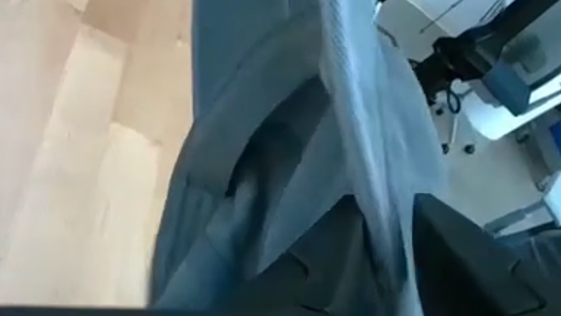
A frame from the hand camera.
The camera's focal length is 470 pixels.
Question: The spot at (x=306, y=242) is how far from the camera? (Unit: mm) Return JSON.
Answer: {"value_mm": 77}

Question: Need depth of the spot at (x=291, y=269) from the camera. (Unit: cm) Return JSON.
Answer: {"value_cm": 6.8}

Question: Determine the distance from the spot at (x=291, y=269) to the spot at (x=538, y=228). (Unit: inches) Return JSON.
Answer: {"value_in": 53.8}

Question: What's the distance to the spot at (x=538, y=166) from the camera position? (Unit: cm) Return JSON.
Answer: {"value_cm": 304.1}

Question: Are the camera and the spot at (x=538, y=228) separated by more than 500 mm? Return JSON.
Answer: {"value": true}

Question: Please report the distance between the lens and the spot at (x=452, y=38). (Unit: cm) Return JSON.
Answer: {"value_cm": 84.0}

